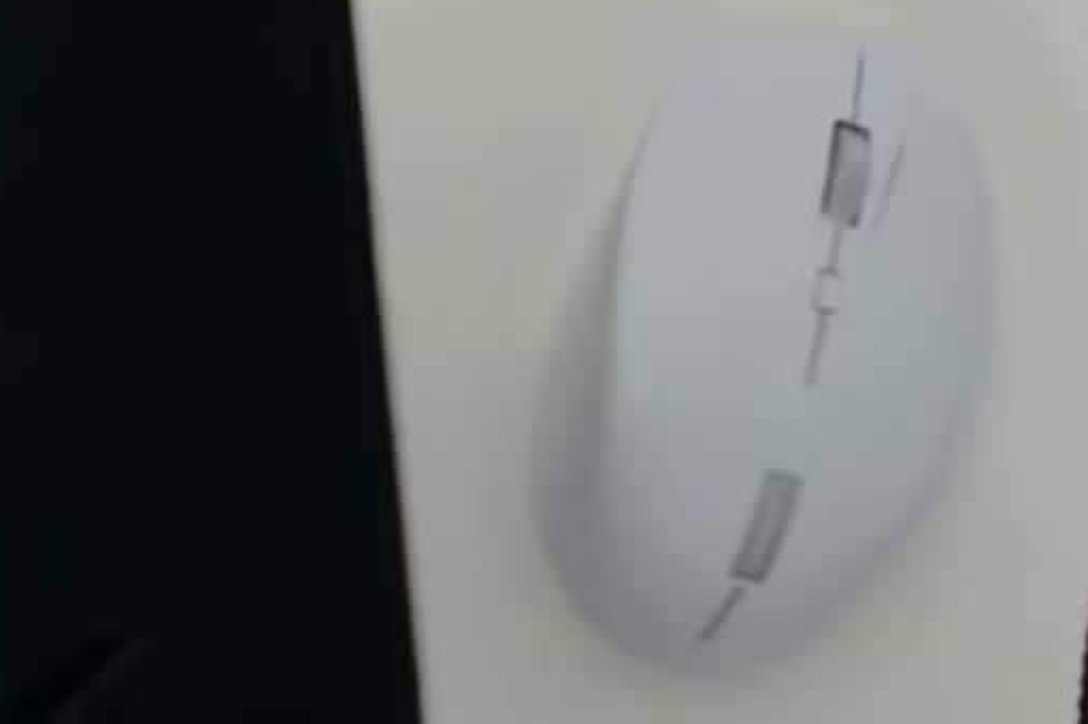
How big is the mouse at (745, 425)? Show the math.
Physical size ≈ 10.5 cm
Opposite edges: (667, 662), (873, 44)
Size in pixels = √((873 - 667)² + (662 - 44)²) = 651 px
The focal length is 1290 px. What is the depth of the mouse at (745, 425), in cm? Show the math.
Distance = focal length × physical size / size in pixels = 1290 × 10.5 / 651 = 20.8 cm
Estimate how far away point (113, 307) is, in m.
0.185
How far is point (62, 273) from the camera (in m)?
0.183
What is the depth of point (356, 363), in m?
0.195
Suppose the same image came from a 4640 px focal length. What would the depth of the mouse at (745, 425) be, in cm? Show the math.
Distance = focal length × physical size / size in pixels = 4640 × 10.5 / 651 = 74.8 cm
